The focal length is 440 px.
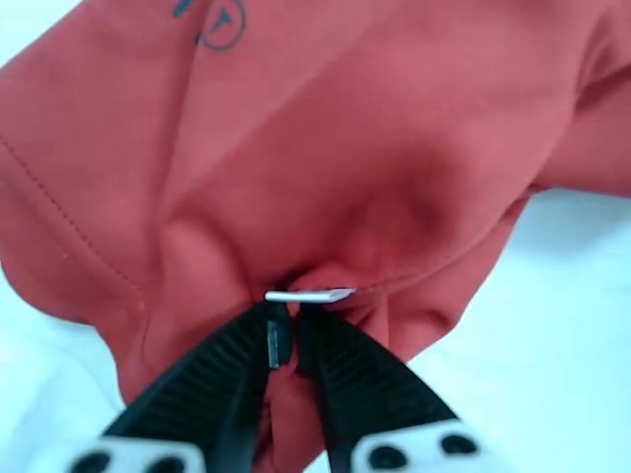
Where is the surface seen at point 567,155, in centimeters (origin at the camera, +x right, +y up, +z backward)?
(6.8, 2.2, -12.1)

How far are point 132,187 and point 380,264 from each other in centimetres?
7.3

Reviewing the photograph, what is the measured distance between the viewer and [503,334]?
13.3cm

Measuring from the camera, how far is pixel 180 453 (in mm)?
74

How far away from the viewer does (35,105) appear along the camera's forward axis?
12.3 cm

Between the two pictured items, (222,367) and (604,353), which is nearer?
(222,367)

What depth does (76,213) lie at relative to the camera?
0.124m

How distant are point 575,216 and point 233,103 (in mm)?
100

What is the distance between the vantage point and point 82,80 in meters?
0.125

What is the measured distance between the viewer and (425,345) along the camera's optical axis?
13.2 cm

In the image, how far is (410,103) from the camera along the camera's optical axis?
0.362 feet

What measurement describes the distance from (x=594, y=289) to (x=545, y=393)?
0.034 m

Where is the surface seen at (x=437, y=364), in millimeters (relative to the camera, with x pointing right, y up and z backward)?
(37, -39, -136)

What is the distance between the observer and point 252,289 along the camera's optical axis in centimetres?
12.8

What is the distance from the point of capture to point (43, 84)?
12.4cm

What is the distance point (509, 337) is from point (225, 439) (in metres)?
0.091

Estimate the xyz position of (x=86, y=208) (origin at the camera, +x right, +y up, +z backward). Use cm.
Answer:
(-6.4, 0.8, -12.4)

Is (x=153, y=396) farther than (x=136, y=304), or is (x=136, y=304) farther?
(x=136, y=304)

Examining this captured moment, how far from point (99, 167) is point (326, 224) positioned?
0.066 meters

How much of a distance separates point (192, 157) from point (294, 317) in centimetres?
5.1

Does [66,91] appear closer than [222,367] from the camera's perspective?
No
